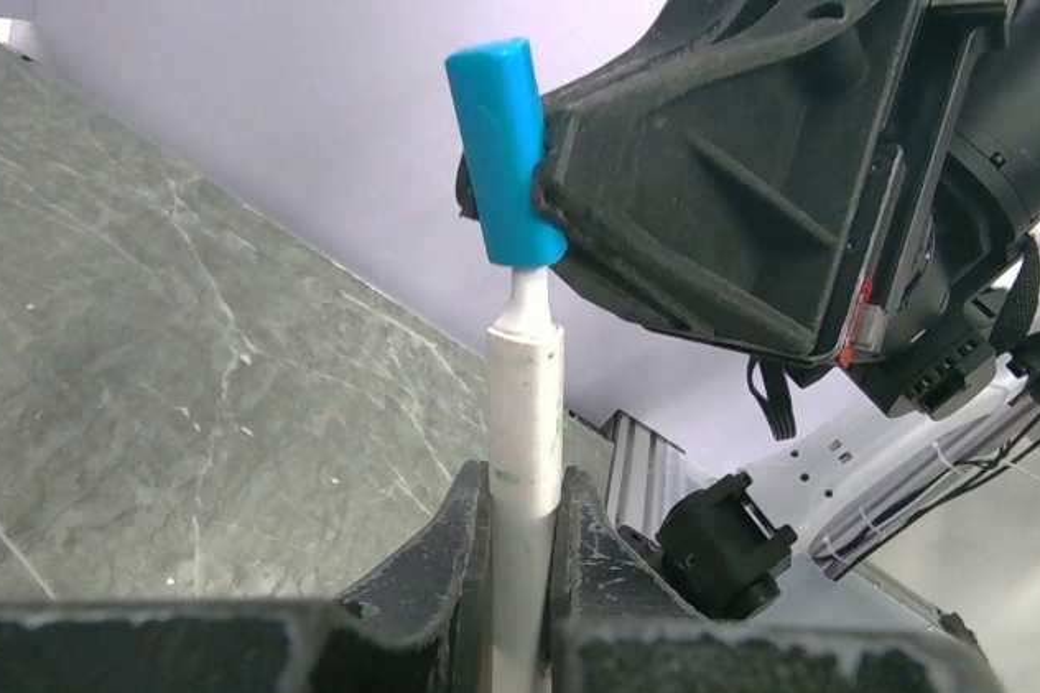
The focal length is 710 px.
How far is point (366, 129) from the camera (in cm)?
69.1
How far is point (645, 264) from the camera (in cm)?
11.4
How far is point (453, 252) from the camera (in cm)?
73.8
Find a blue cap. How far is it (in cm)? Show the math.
Pixel: (506, 152)
Edge pixels: (485, 43), (527, 268)
Apparent size = √((527 - 485)² + (268 - 43)²) = 229 px
Physical size ≈ 2.9 cm
Distance = focal length · physical size / apparent size = 710 · 2.9 / 229 = 9.0 cm
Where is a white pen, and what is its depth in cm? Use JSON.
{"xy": [525, 387], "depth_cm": 10.8}
